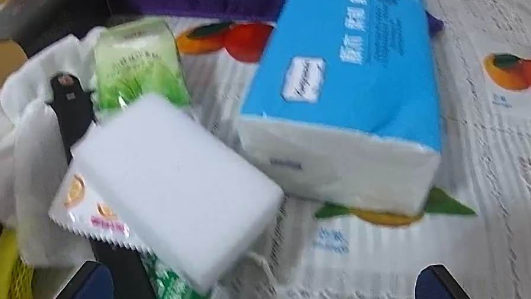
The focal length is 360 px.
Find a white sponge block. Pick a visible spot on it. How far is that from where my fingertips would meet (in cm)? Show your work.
Where the fingertips would meet: at (266, 262), depth ~ 12.9 cm
White sponge block: at (188, 196), depth ~ 13.6 cm
Forward = object depth - fingertip depth = 13.6 - 12.9 = 0.7 cm
Right of the fingertips ~ -3.0 cm
Down from the fingertips ~ -2.3 cm
Total distance = sqrt(forward**2 + right**2 + down**2) = sqrt(0.7**2 + (-3.0)**2 + (-2.3)**2) = 3.8 cm
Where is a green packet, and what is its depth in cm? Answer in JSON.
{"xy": [136, 54], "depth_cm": 21.2}
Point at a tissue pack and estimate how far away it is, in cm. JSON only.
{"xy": [339, 116], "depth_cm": 14.2}
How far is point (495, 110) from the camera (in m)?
0.215
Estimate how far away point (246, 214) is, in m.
0.136
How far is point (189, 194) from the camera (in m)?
0.136
